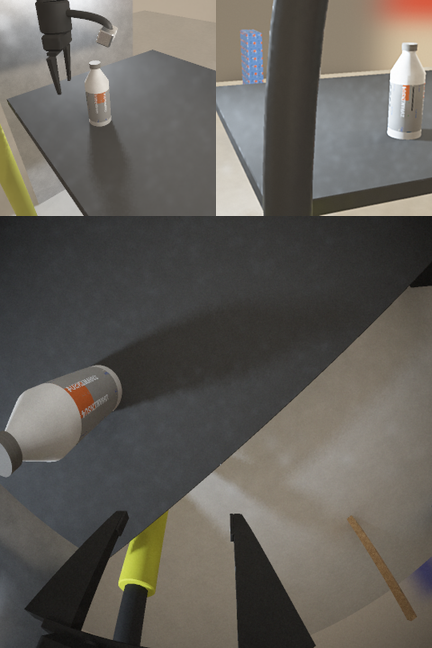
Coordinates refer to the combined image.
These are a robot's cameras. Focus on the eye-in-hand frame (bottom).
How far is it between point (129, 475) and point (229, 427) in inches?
6.61

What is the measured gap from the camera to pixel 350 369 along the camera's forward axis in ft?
3.741

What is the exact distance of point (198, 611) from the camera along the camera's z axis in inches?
82.80

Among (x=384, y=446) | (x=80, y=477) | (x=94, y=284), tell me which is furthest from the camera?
(x=384, y=446)

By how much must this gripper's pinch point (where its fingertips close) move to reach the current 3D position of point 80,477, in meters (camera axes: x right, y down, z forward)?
(-0.199, 0.021, 0.199)

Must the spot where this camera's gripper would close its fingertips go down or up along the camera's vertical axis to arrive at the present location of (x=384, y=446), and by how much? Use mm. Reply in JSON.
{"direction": "down", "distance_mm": 52}

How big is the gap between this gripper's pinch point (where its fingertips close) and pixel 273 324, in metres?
0.242

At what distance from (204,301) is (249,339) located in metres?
0.071

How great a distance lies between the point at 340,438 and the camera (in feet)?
4.285

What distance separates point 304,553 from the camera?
172.9 centimetres

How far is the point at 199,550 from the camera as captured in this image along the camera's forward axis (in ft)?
5.357

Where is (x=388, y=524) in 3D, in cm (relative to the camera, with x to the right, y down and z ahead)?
(164.6, 89.0, 170.2)

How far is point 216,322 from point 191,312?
32 millimetres

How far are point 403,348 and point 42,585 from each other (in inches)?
77.81

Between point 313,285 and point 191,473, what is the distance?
0.312 m

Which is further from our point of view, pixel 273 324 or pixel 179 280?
pixel 273 324

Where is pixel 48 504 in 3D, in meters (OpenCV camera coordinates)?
(-0.327, 0.140, 0.361)

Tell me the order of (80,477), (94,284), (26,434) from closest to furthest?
1. (26,434)
2. (94,284)
3. (80,477)

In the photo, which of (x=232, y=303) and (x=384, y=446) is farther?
(x=384, y=446)

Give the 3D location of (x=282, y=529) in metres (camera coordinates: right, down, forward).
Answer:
(0.483, 0.717, 1.581)

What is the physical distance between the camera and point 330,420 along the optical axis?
126.0 centimetres

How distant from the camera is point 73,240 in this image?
0.199m

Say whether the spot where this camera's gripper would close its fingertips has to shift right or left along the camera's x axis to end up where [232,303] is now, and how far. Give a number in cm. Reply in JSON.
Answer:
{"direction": "right", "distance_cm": 4.3}

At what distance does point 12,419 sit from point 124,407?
0.560 ft

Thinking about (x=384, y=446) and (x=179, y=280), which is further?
(x=384, y=446)

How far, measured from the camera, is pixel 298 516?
60.74 inches

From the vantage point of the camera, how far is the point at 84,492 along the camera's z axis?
1.147 feet
